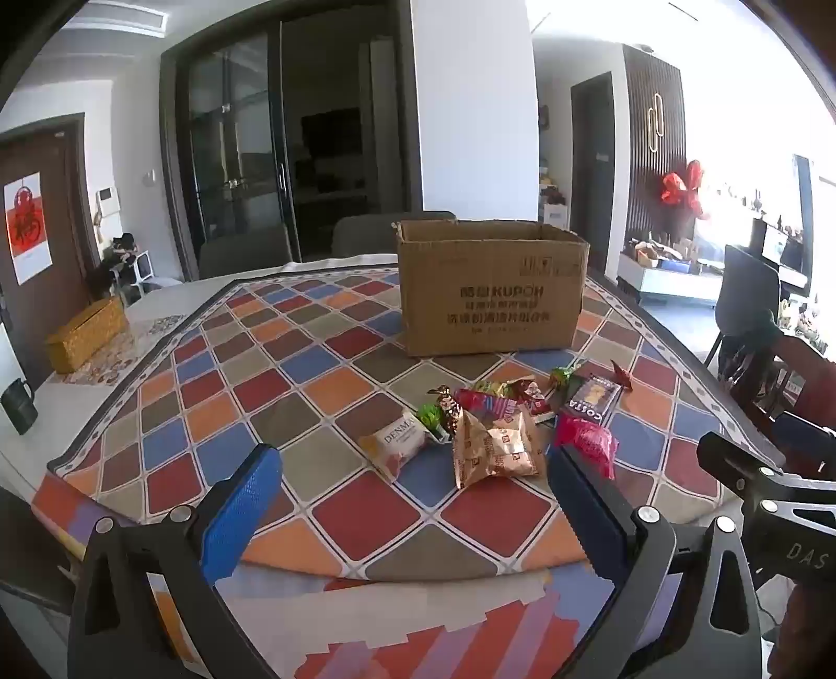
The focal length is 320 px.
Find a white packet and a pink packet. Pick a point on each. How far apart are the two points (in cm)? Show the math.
White packet: pixel (395, 444), depth ≈ 26.4 cm
Pink packet: pixel (588, 444), depth ≈ 23.5 cm
Difference in the image plane ≈ 16.3 cm
Depth difference = 26.4 − 23.5 = 2.9 cm
Distance = √(difference in the image plane² + depth difference²) = √(16.3² + 2.9²) = 16.6 cm
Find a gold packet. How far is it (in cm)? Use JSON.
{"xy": [497, 444], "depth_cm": 24.0}
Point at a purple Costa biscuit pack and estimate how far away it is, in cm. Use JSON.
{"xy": [593, 400], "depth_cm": 29.4}
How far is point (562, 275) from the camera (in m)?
0.344
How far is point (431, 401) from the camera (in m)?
0.344
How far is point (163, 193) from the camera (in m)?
1.353
